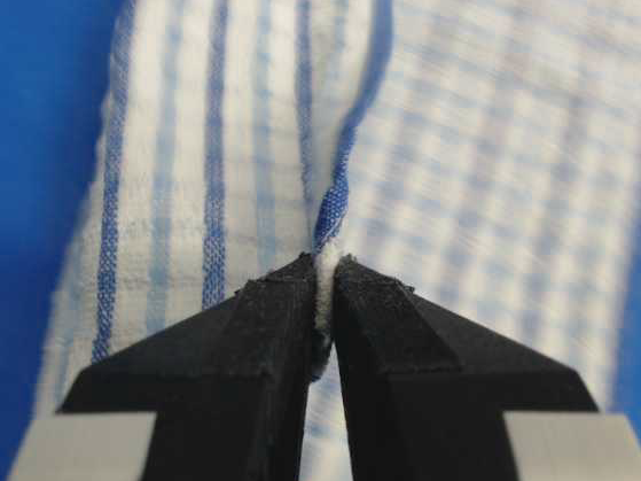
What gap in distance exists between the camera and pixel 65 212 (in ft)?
0.70

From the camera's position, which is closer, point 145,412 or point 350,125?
point 145,412

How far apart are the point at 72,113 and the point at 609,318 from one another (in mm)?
179

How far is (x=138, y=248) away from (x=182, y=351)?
120mm

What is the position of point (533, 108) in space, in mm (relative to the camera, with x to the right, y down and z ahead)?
(72, -44, 248)

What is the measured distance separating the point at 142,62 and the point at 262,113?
3.9 centimetres

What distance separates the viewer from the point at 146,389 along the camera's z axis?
0.08 meters

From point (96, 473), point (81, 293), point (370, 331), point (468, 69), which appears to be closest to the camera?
point (96, 473)

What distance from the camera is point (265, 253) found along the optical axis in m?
0.21

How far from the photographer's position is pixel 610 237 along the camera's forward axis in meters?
0.24

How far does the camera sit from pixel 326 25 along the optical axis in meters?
0.23

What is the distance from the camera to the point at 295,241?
0.686ft

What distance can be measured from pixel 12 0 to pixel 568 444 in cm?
22.3

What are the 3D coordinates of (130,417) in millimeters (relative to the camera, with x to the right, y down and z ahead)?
(-19, 18, 72)

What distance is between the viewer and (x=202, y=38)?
0.22 meters

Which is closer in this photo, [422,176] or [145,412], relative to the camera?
[145,412]

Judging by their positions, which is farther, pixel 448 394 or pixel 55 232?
pixel 55 232

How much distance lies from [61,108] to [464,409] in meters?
0.19

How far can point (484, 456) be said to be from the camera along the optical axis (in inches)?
2.60

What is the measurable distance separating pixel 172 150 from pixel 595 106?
0.14 m

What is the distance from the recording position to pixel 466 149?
0.24 meters

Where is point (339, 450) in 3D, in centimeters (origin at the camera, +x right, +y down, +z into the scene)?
(0.6, 6.0, 20.7)

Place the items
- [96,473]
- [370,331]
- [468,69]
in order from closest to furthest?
[96,473] → [370,331] → [468,69]
